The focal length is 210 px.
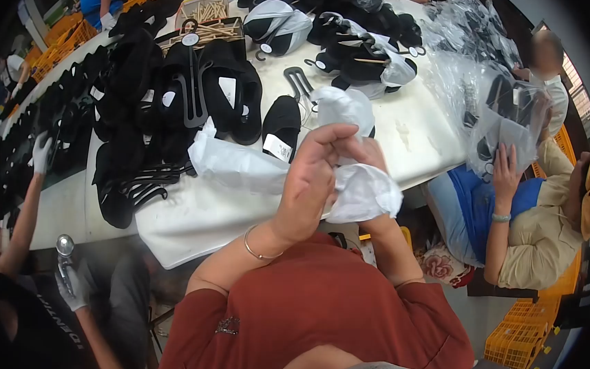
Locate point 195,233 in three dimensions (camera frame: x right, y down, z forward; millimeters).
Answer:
(-240, 119, 464)

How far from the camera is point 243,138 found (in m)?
0.50

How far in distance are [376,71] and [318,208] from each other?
566mm

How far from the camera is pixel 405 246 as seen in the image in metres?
0.30

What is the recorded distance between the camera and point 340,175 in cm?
21.7

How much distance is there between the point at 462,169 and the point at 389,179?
737 millimetres

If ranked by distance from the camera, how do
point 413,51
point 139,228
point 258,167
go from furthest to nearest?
point 413,51 > point 139,228 > point 258,167

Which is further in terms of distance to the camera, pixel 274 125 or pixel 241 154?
pixel 274 125

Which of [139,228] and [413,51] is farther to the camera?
[413,51]

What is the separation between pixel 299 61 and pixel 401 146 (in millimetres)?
425

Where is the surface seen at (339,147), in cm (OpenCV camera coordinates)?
(4.4, -3.7, 20.8)

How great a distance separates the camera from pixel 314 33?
26.02 inches

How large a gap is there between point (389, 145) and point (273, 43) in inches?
19.67

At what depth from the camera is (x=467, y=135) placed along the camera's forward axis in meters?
0.61

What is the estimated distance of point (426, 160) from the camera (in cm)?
59.2

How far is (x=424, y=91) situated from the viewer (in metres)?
0.69

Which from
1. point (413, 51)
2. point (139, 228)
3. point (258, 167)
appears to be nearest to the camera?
point (258, 167)

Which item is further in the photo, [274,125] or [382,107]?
[382,107]

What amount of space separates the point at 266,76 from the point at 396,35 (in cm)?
70.6

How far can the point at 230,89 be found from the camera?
431 mm

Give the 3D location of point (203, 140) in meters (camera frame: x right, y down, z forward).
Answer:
(-0.169, -0.081, 0.363)

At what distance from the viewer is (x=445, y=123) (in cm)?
64.8

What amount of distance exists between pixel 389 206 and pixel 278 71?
22.70 inches
